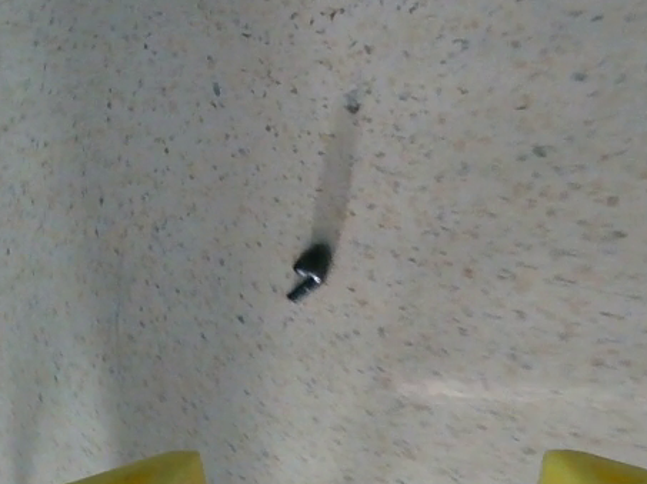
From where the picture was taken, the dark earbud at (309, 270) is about 23 cm away.
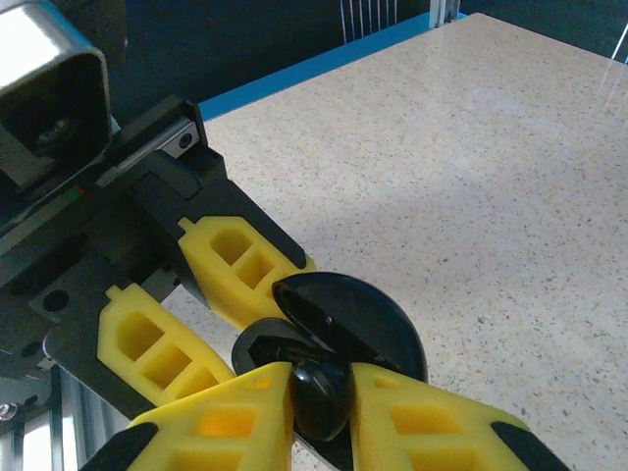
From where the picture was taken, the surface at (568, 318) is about 30 cm away.
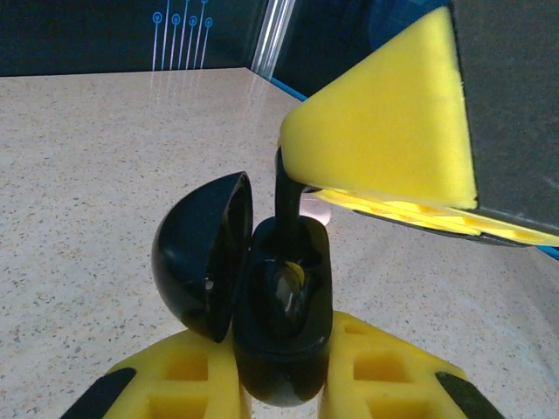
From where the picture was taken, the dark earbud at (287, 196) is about 8 cm away.
